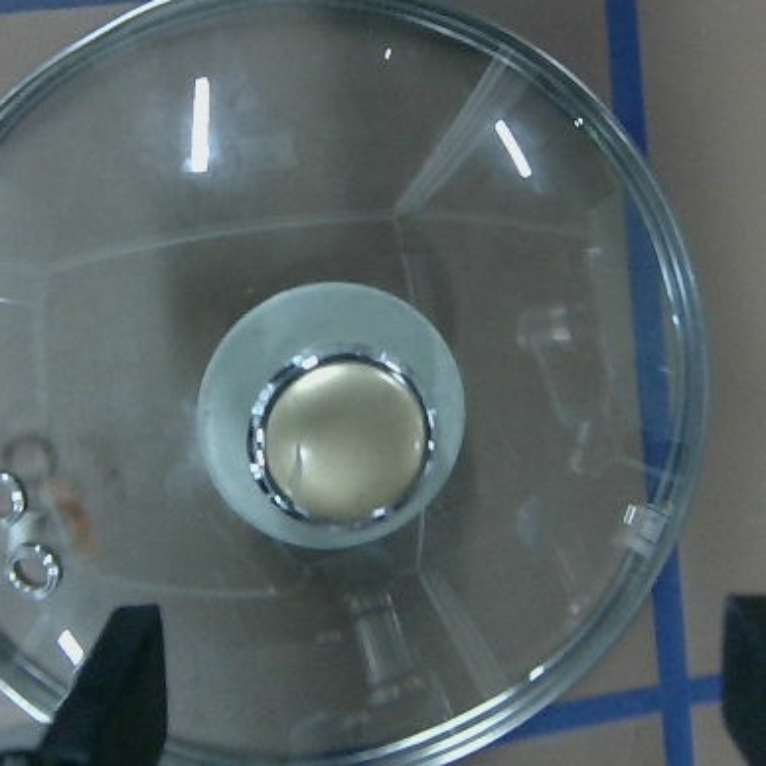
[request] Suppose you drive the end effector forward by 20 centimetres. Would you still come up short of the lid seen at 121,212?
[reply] no
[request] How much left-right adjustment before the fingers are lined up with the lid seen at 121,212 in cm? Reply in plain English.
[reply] With respect to the gripper tips, the lateral displacement of the lid seen at 121,212 is 8.3 centimetres left.
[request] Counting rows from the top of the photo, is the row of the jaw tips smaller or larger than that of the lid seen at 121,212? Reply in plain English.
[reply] The row number is larger for the jaw tips.
